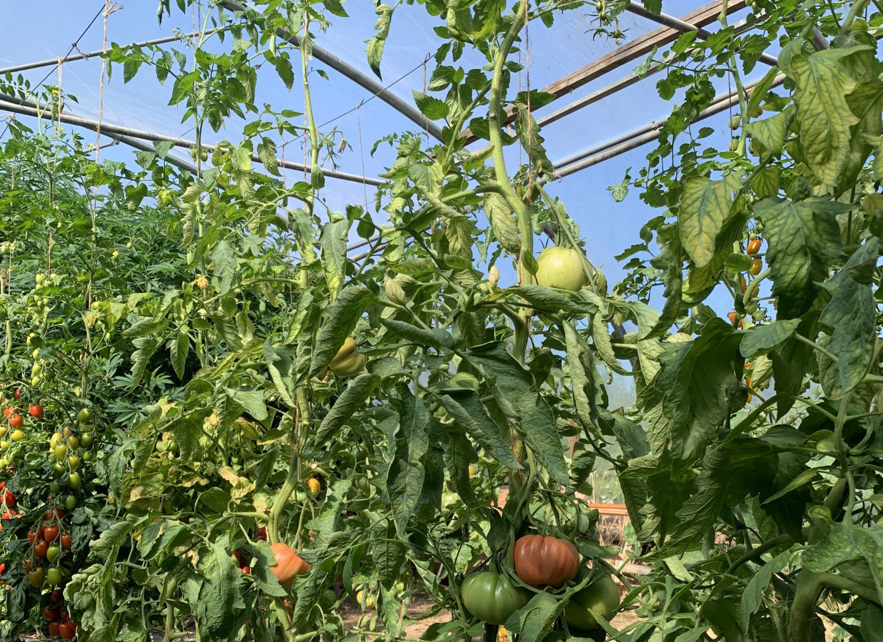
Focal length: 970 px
the green leaf @ x=824, y=109 distance to camera ... 0.93 meters
the green tomato @ x=493, y=596 long side ... 0.09 meters
the ribbed heirloom tomato @ x=545, y=561 width across ... 0.09 meters
estimated depth of the green tomato @ x=493, y=596 ... 1.28 meters
